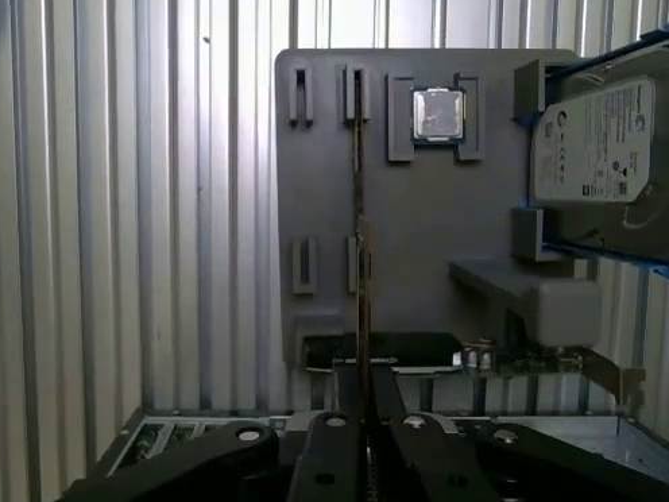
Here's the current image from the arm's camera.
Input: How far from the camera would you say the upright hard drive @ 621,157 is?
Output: about 266 millimetres
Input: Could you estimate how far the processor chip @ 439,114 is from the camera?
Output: about 344 millimetres
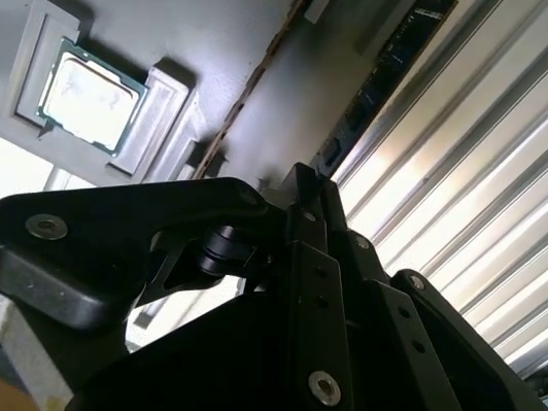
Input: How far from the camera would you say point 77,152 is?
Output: about 196 millimetres
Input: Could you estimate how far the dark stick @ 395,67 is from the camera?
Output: about 142 millimetres
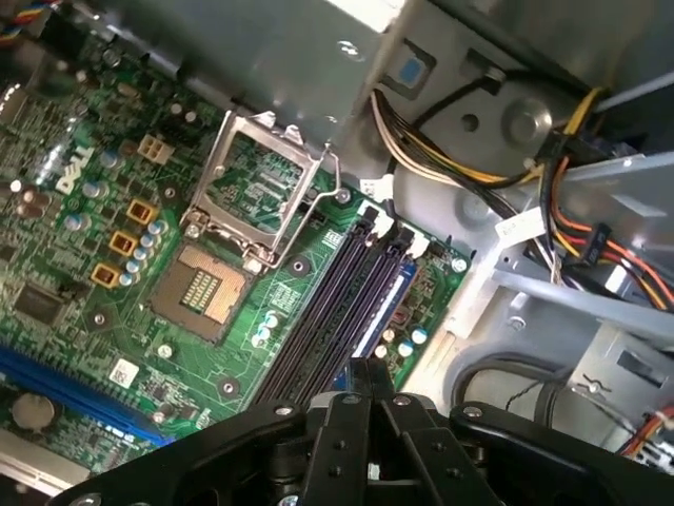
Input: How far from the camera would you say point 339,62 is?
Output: about 96 millimetres
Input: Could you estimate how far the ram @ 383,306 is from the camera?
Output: about 198 millimetres
